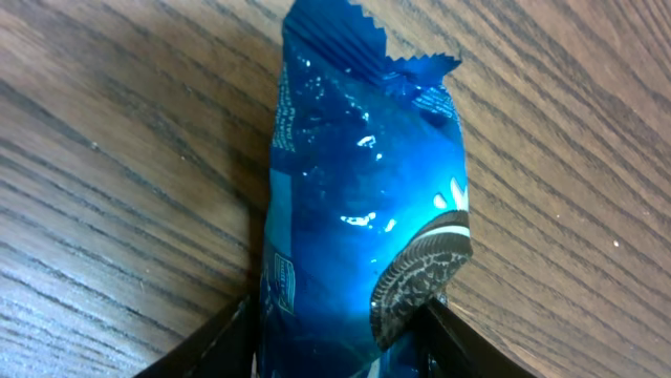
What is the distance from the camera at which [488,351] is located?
63mm

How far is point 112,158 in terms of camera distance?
0.264 feet

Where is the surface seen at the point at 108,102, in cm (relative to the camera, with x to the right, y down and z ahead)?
(-5.2, -2.0, 7.8)

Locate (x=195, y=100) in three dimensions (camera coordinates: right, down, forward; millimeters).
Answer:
(-34, -22, 84)

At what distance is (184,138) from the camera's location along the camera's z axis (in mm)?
85

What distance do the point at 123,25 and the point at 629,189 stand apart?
0.19 meters

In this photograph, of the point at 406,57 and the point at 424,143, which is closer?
the point at 424,143

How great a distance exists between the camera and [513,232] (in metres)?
0.12

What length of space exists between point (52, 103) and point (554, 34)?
14.7 cm

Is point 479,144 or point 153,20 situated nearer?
point 153,20

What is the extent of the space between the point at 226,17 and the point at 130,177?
0.05 meters

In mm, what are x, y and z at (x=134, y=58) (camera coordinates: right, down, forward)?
(-46, -30, 79)

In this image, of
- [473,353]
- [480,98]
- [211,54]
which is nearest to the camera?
[473,353]

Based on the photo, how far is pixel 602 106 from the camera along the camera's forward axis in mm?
128

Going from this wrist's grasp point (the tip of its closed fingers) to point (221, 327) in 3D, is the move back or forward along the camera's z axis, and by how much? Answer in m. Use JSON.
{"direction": "back", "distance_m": 0.023}

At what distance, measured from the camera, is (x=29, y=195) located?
7.7 centimetres

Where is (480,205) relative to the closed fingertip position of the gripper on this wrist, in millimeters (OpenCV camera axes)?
(51, -29, 22)

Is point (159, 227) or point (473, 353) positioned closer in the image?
point (473, 353)

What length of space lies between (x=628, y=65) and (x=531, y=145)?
0.175 ft

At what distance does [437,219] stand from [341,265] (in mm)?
22

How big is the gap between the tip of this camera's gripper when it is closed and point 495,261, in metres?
0.07

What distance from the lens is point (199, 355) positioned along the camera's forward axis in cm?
6.1

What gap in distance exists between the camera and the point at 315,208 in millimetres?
65

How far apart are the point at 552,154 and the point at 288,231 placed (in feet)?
0.35

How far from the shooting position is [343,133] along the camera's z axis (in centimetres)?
6.3

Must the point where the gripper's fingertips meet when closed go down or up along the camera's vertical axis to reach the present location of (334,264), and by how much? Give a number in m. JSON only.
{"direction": "up", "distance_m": 0.020}

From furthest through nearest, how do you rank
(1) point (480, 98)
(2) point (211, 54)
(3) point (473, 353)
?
(1) point (480, 98)
(2) point (211, 54)
(3) point (473, 353)
